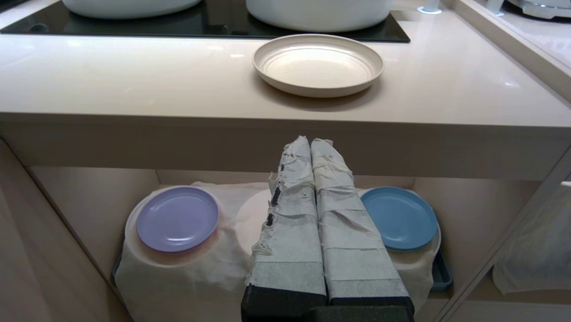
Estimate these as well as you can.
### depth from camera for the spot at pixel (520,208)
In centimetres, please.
53.4 cm

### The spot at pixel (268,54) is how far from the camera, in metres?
0.530 m

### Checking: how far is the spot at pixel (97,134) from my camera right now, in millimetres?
435 mm

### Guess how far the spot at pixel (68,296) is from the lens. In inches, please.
23.5 in

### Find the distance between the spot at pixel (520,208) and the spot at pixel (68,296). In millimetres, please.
842 mm

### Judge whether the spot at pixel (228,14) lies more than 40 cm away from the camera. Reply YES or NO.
YES

